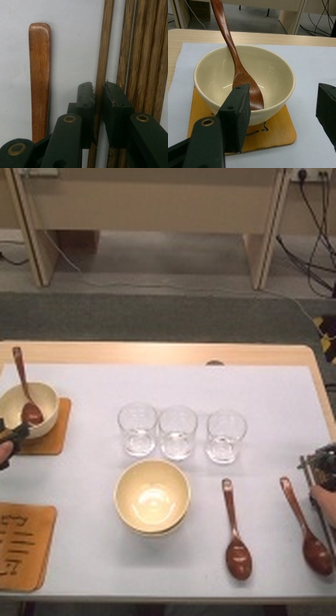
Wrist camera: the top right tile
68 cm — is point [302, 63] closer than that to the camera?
yes
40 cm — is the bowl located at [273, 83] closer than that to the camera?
yes
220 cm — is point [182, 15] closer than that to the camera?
yes
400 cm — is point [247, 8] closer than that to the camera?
yes
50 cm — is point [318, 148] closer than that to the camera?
yes
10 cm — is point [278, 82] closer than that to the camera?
no
